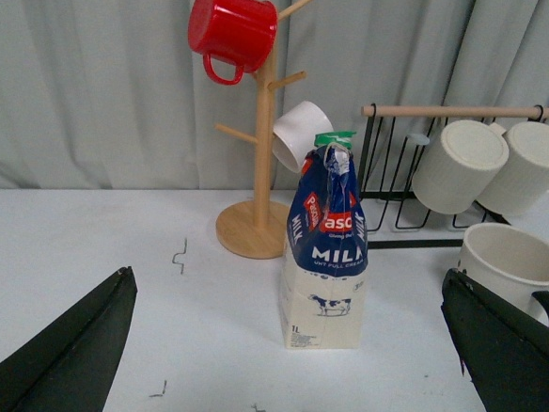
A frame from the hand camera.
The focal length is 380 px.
Query: Can you confirm the milk at 325,253 lies to the right of the end effector? Reply YES or NO.
Result: YES
Query: Would a 30 centimeters advance of the TCP along its approach vector fall short of the milk at 325,253? Reply YES or NO.
Result: NO
